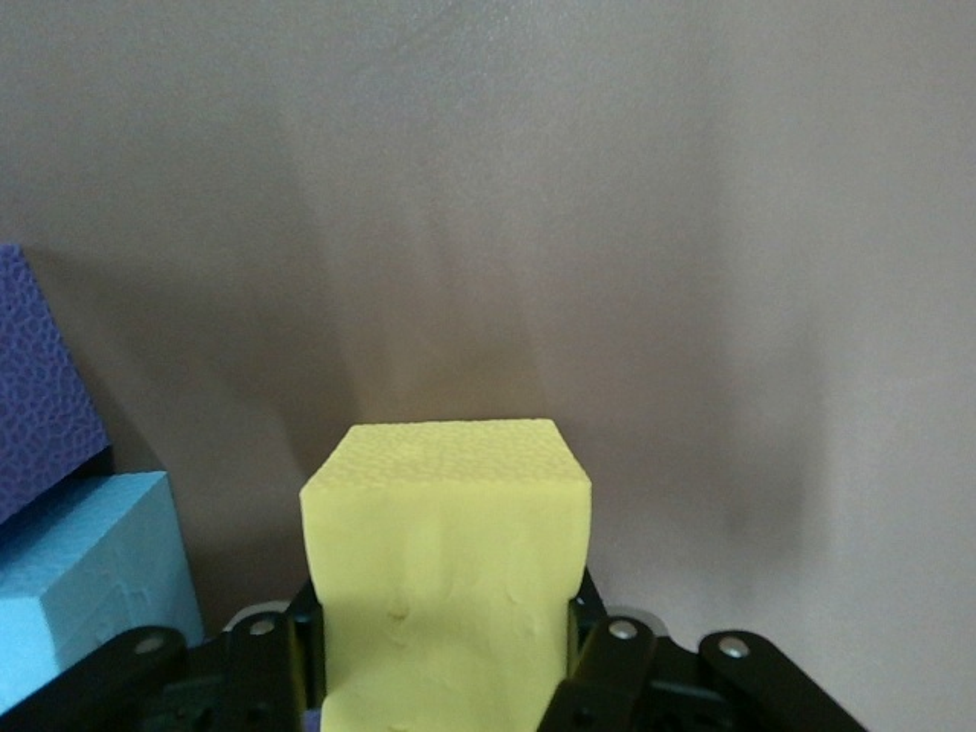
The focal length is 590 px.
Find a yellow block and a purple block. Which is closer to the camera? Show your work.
Yellow block: at (449, 526), depth ~ 12.4 cm
Purple block: at (52, 430), depth ~ 15.2 cm
Compare the depths: 12.4 < 15.2
Answer: yellow block
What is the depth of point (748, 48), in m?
0.157
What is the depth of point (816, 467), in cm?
19.4
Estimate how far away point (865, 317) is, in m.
0.181
